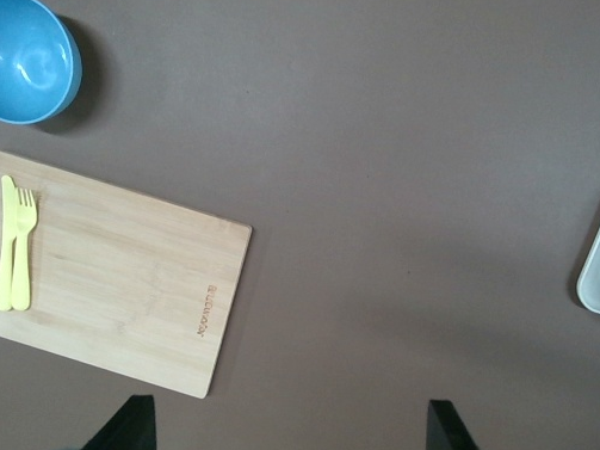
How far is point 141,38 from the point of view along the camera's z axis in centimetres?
55.5

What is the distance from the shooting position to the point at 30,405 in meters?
0.63

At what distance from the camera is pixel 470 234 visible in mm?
553

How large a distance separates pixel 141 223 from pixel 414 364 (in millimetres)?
385

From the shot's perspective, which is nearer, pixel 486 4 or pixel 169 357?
pixel 486 4

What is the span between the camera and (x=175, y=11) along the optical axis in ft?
1.79

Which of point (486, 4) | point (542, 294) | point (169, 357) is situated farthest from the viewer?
point (169, 357)

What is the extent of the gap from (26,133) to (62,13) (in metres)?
0.15

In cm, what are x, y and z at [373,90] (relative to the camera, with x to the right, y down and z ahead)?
(8.6, -15.5, 54.0)

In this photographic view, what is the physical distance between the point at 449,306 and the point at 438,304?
1.4 cm

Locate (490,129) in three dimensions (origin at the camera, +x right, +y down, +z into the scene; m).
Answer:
(0.223, -0.111, 0.535)

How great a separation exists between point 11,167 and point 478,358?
0.63 m

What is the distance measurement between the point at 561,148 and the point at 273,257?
366 mm

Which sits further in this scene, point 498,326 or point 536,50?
point 498,326

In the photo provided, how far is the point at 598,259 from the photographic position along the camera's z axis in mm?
538

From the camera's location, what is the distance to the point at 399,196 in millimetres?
554

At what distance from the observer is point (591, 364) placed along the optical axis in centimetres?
56.1

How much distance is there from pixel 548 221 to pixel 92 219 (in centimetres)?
55.4

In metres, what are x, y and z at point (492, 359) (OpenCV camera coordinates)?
(0.246, 0.173, 0.571)

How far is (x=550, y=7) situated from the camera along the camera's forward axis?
51.2 centimetres

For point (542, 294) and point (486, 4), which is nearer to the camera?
point (486, 4)

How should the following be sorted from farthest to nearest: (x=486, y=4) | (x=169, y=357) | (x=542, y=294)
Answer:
(x=169, y=357) → (x=542, y=294) → (x=486, y=4)

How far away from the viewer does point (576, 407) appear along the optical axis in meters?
0.57
